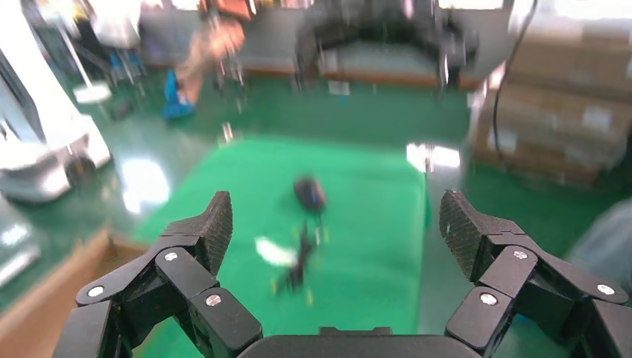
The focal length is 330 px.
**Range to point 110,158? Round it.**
Approximately 2.4 m.

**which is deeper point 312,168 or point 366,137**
point 366,137

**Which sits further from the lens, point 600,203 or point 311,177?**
Point 600,203 is the farther one.

